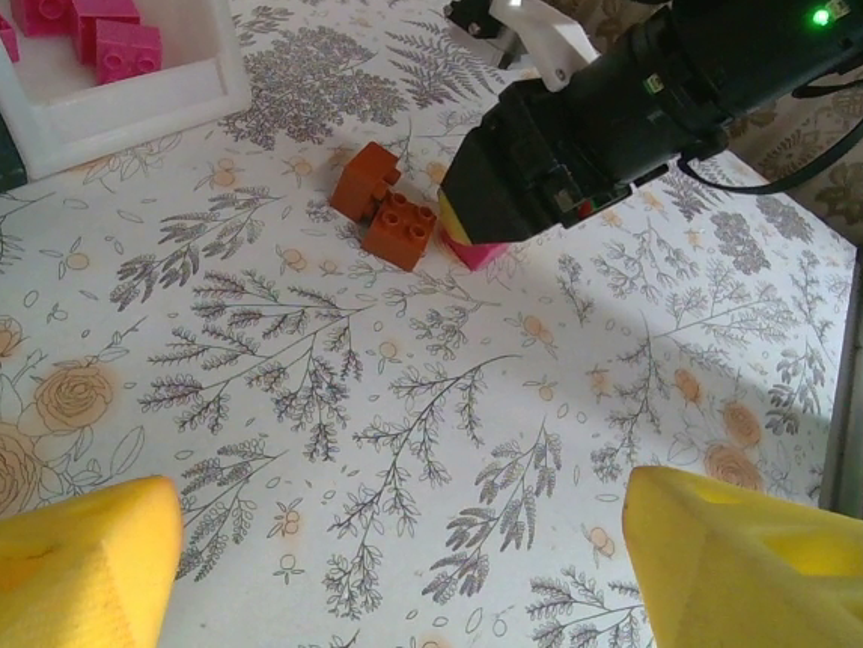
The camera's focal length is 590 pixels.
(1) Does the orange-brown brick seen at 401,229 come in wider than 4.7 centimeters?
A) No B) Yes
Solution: A
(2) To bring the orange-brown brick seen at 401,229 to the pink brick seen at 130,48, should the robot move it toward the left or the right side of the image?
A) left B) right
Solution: A
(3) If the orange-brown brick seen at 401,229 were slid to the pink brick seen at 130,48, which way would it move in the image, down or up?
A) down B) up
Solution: B
